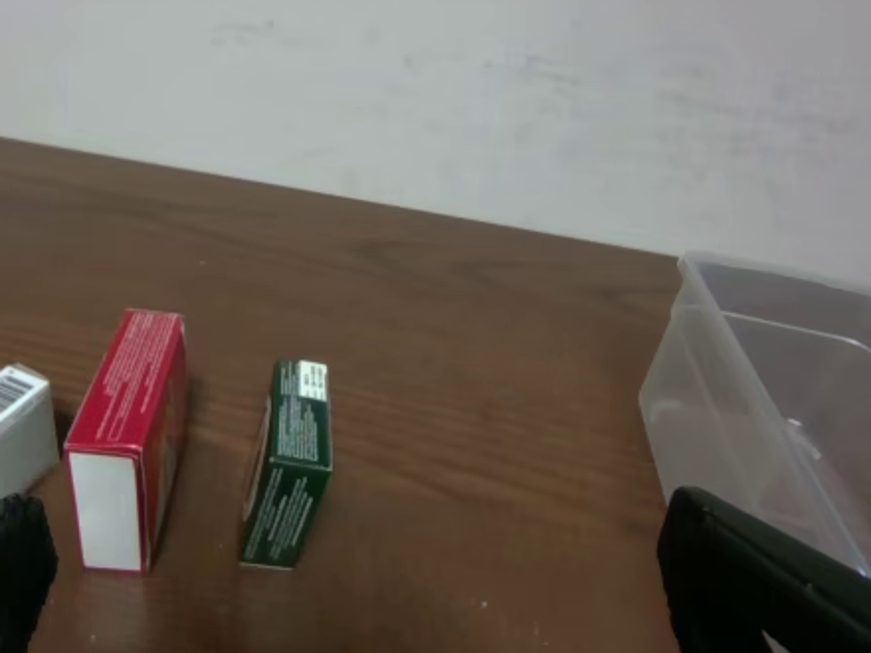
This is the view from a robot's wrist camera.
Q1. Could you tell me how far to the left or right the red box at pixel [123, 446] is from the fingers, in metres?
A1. Left by 0.077 meters

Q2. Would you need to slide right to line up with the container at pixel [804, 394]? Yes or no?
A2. Yes

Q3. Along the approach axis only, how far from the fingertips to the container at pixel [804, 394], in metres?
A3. 0.257 meters

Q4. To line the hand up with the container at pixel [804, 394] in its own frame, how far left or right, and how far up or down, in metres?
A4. Right by 0.285 meters, down by 0.154 meters

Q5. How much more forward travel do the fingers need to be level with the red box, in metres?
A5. 0.111 meters

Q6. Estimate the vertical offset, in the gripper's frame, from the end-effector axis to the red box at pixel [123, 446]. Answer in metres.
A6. Down by 0.075 meters

